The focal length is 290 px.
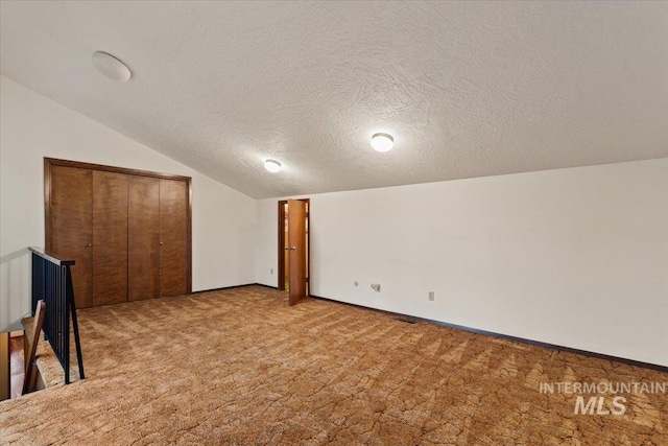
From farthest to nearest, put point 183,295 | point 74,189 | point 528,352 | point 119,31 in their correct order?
point 183,295 > point 74,189 > point 528,352 > point 119,31

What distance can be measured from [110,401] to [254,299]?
119 inches

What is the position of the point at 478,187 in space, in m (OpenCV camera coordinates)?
(1.76, -0.43, 3.49)

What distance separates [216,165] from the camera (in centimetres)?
490

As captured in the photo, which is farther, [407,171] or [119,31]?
[407,171]

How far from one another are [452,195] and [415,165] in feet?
2.20

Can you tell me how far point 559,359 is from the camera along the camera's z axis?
2.74 metres

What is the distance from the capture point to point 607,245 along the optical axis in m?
2.77

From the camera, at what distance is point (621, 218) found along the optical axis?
272 centimetres

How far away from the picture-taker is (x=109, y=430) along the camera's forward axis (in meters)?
1.75

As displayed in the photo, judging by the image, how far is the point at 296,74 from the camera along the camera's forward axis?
243 centimetres

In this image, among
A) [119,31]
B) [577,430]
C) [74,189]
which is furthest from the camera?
[74,189]

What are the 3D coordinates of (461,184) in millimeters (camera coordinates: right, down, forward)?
(1610, -486, 3611)

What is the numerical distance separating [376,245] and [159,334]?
10.0 feet

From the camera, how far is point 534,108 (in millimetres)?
2248

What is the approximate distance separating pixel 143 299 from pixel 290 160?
356 cm

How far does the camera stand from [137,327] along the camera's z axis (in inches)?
141

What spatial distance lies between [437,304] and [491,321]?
0.63m

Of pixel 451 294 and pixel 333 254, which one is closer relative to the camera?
pixel 451 294

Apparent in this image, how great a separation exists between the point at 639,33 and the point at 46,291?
5.39 m

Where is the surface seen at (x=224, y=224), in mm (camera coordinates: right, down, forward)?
(-2253, 22, 5922)

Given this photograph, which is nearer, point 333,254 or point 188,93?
point 188,93

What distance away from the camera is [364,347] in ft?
9.87
